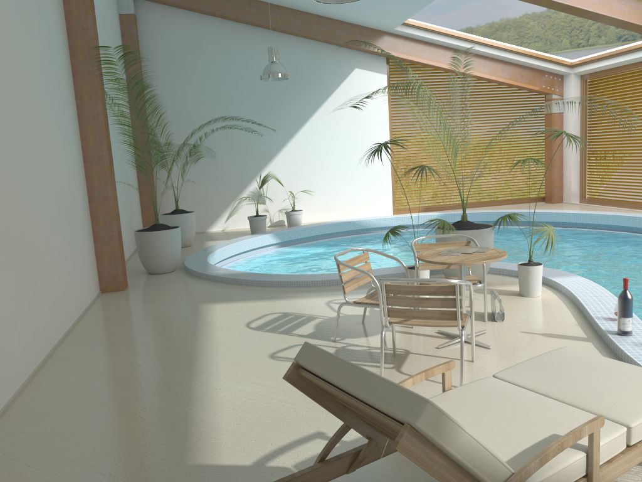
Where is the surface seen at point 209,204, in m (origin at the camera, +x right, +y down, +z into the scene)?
(-2.48, -0.82, 12.42)

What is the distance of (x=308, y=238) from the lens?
1184 cm

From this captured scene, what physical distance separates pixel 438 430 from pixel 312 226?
10204 mm

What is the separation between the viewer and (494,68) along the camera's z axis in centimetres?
1294

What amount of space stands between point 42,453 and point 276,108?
33.3ft

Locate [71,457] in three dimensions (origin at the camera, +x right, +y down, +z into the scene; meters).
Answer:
(-1.39, 1.20, 3.10)

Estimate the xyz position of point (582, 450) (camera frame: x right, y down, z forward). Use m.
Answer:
(0.97, 0.77, 2.06)

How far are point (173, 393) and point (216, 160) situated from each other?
29.6 ft

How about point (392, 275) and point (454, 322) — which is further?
point (392, 275)

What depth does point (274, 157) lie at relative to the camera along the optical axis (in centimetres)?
1256

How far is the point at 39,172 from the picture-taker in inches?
198

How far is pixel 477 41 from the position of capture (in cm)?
1230

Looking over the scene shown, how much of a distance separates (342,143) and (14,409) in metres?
9.99

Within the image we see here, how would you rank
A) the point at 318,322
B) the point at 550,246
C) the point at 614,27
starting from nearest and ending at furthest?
the point at 318,322
the point at 550,246
the point at 614,27

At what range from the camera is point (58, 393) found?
4.00 metres

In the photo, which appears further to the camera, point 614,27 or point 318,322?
point 614,27

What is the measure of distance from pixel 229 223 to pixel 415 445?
36.9 feet

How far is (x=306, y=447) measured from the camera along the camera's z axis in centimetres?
304

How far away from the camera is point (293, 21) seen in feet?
39.1

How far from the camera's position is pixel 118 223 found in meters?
7.17

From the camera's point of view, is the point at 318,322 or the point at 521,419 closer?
the point at 521,419

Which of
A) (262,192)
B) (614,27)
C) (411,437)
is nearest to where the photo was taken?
(411,437)

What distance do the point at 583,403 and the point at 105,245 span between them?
19.9 feet
